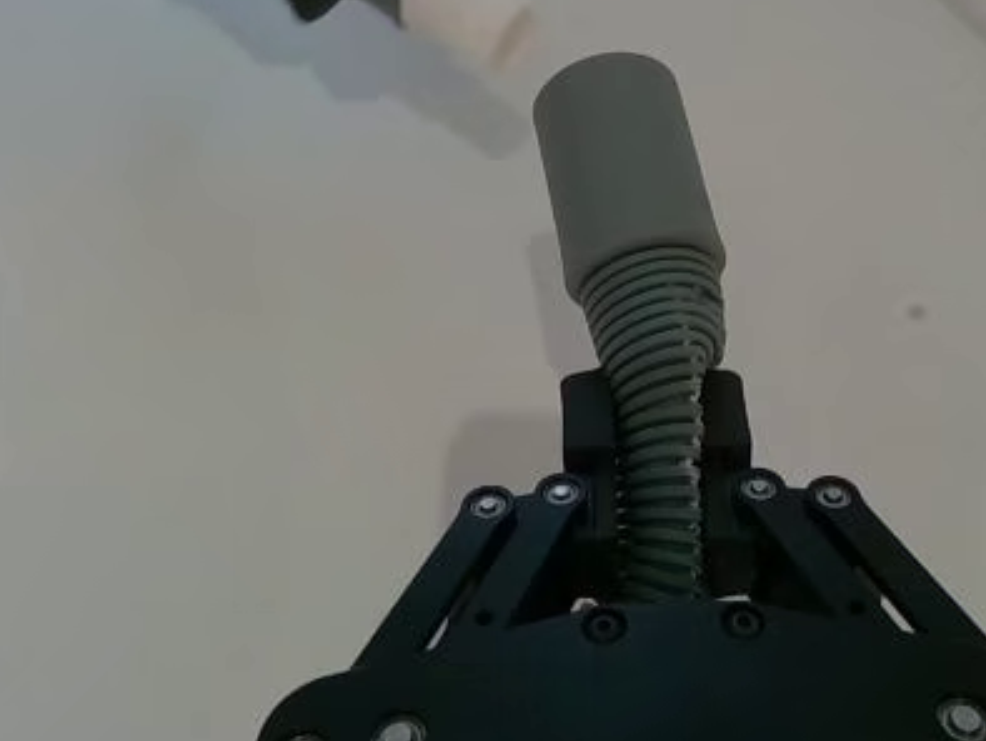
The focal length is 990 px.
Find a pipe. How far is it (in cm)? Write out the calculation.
Location: (659, 346)
Endpoints: (592, 335), (723, 312)
Apparent size = √((723 - 592)² + (335 - 312)²) = 133 px
Real size ≈ 2.3 cm
Depth = focal length · real size / apparent size = 990 · 2.3 / 133 = 17.1 cm
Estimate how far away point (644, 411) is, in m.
0.17
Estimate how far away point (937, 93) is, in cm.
43.8
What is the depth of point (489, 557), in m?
0.14
